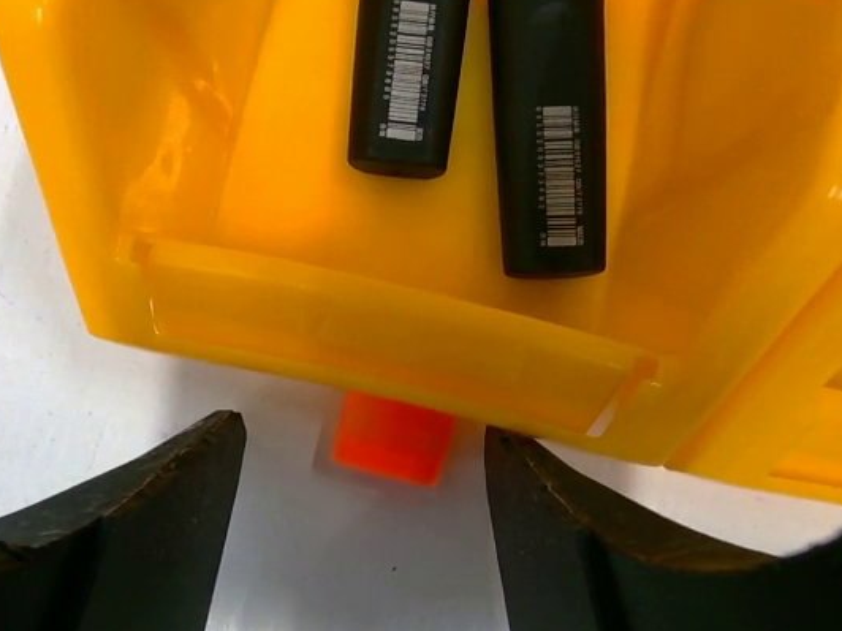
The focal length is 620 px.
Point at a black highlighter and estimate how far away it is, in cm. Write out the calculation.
Pixel: (548, 27)
Edge pixels: (496, 129), (606, 127)
Apparent span = √((606 − 496)² + (129 − 127)²) = 110 px
Physical span ≈ 2.5 cm
Depth = focal length × physical span ÷ apparent span = 620 × 2.5 ÷ 110 = 14.1 cm
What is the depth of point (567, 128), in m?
0.14
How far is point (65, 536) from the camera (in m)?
0.07
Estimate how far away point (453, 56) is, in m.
0.15
